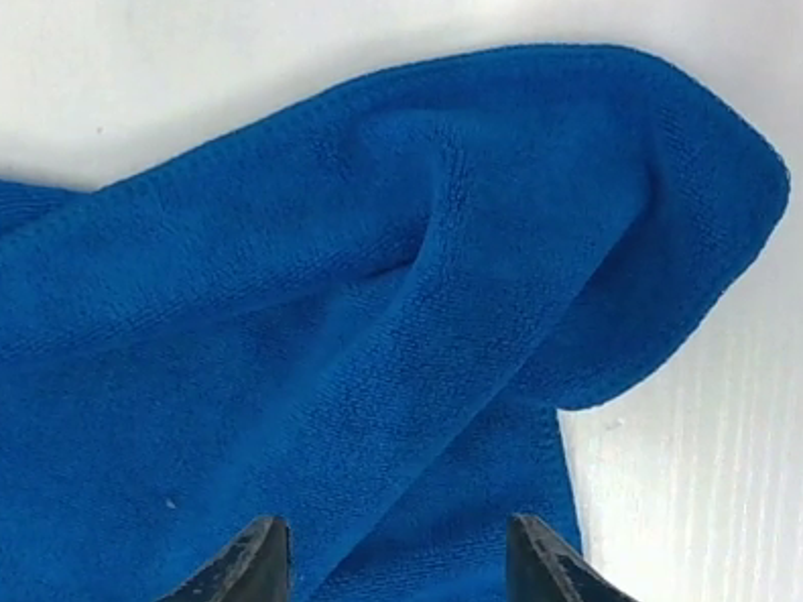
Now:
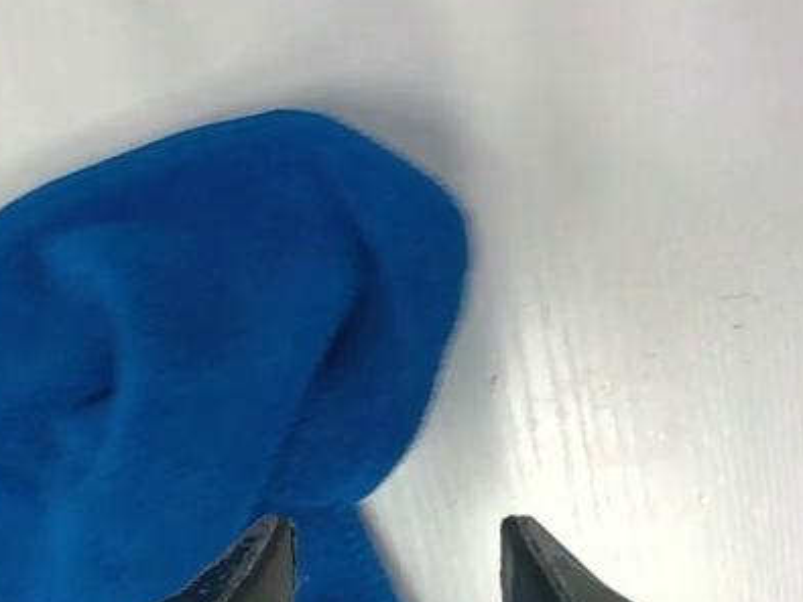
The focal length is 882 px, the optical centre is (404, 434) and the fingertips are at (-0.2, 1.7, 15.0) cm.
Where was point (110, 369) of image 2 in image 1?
[413, 242]
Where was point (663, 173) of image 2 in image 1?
out of view
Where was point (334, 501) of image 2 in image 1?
[556, 406]
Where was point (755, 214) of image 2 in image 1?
out of view
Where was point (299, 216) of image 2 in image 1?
[608, 142]
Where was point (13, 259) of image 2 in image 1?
[336, 135]
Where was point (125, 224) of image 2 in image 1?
[456, 112]
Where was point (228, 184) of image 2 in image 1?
[536, 99]
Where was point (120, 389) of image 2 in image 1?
[422, 257]
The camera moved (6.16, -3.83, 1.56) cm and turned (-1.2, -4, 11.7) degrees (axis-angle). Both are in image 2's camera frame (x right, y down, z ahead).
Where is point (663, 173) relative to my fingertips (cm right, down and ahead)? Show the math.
Match in image 1: out of view, so can't triangulate
Depth: about 20.8 cm
Right of the camera = (x - centre x) * depth / focal length = (663 - 404) * 20.8 / 882 = 6.1 cm
Down from the camera = (y - centre y) * depth / focal length = (173 - 434) * 20.8 / 882 = -6.2 cm
Offset = (right, down, depth) - fingertips = (6.1, -6.2, 20.8) - (-0.2, 1.7, 15.0) = (6.3, -7.9, 5.8) cm
Would closing now pinch that exact spot? no
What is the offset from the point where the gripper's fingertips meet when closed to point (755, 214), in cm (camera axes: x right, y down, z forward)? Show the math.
Match in image 1: out of view, so can't triangulate
Depth: about 21.0 cm
Right of the camera = (x - centre x) * depth / focal length = (755 - 404) * 21.0 / 882 = 8.4 cm
Down from the camera = (y - centre y) * depth / focal length = (214 - 434) * 21.0 / 882 = -5.2 cm
Offset = (right, down, depth) - fingertips = (8.4, -5.2, 21.0) - (-0.2, 1.7, 15.0) = (8.6, -6.9, 6.0) cm
Would closing now pinch that exact spot? no
